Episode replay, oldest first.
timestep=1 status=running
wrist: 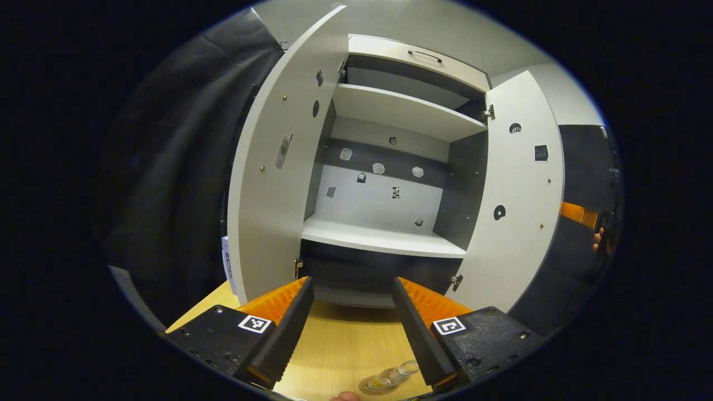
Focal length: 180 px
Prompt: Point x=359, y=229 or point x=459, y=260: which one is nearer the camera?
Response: Point x=459, y=260.

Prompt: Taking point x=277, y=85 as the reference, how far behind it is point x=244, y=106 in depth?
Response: 41.5 centimetres.

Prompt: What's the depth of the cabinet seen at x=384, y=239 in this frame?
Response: 47.7 centimetres.

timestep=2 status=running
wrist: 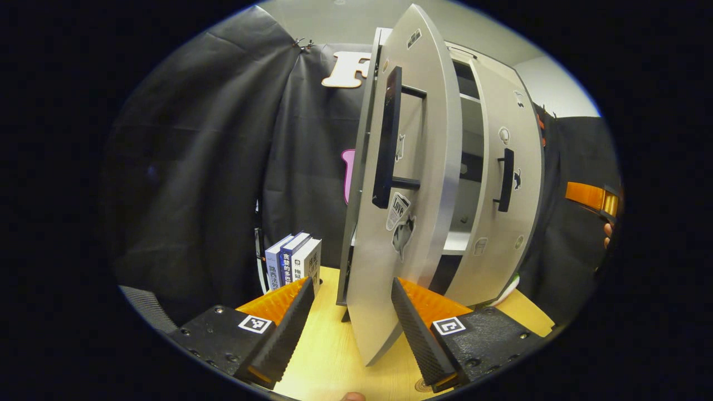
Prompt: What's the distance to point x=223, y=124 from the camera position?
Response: 38.2 centimetres.

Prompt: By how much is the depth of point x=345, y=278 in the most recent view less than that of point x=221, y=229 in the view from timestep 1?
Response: 21.7 centimetres.

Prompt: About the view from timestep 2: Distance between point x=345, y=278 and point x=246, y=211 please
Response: 44.4 centimetres.

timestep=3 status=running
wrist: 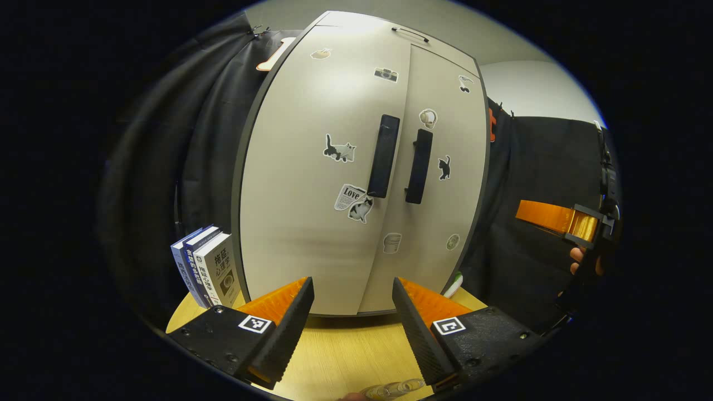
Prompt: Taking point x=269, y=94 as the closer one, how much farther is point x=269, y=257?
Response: 6.0 centimetres.

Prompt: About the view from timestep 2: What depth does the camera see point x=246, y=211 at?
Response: 56.2 centimetres.

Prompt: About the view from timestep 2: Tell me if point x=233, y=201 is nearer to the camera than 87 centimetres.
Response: Yes.

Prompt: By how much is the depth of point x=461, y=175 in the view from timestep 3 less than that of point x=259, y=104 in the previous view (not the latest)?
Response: 18.3 centimetres.

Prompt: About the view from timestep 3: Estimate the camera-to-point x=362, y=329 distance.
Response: 38.5 centimetres.

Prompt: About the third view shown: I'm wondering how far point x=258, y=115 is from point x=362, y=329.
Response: 61.7 centimetres.

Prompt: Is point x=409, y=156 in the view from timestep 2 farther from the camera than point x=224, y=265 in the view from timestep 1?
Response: No.

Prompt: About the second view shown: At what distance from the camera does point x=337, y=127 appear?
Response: 69.0 centimetres.

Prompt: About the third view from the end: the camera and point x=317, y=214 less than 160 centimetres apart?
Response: Yes.

